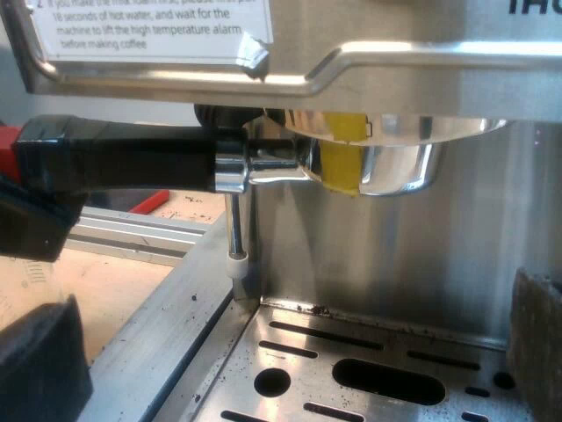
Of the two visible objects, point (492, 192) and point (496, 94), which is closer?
point (496, 94)

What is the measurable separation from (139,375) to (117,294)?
14.9cm

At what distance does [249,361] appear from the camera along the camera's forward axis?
0.952 ft

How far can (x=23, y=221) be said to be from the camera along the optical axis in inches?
8.12

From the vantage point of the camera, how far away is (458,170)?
256mm

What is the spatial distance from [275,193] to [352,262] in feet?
0.189

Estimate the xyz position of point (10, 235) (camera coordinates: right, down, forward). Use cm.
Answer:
(-10.6, 0.6, 20.7)

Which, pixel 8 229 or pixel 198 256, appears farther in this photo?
pixel 198 256

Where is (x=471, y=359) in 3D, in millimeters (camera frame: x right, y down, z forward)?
(95, 72, 282)

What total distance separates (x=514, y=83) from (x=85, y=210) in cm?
45.7

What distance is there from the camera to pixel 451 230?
10.70 inches

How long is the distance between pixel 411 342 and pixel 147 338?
15.2 centimetres

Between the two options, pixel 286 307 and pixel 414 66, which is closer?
pixel 414 66

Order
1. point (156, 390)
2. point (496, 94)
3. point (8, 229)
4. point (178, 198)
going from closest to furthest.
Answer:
point (496, 94) < point (8, 229) < point (156, 390) < point (178, 198)

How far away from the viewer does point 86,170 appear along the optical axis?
0.220 metres

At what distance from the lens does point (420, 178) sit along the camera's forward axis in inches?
7.55

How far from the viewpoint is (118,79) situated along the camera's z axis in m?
0.151

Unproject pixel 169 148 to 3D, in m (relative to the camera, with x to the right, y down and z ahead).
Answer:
(-0.049, -0.030, 0.220)

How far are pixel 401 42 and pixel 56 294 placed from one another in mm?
322

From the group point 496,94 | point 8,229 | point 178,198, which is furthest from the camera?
point 178,198

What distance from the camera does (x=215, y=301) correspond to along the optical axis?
34.3cm

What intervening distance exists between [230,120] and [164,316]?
139 millimetres

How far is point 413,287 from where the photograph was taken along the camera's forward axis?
0.294m
